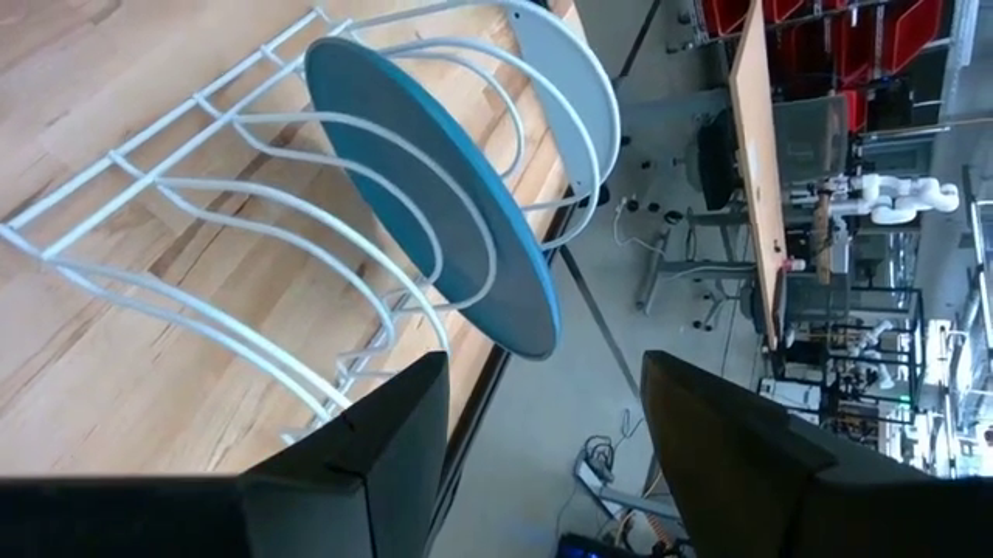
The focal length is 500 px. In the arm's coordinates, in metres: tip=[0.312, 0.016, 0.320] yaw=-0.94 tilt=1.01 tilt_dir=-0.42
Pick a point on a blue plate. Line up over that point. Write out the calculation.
Blue plate: at (360, 86)
Where the gripper would land: (75, 332)
Error right in the image ≈ 0.081 m
Error up in the image ≈ 0.141 m
Image right, in the arm's axes = (cos(yaw), sin(yaw)) = (cos(-0.94), sin(-0.94)) = (0.590, -0.808)
Image up, in the arm's axes = (-sin(yaw), cos(yaw)) = (0.808, 0.590)
Move = error right · image right + error up · image up = 0.081 · (0.590, -0.808) + 0.141 · (0.808, 0.590) = (0.162, 0.018) m
New position = tip + move = (0.312, 0.016) + (0.162, 0.018) = (0.474, 0.034) m
Distance to move = √(0.162² + 0.018²) = 0.163 m
Already lined up (within 0.02 m)? 0.163 ≥ 0.02, so no
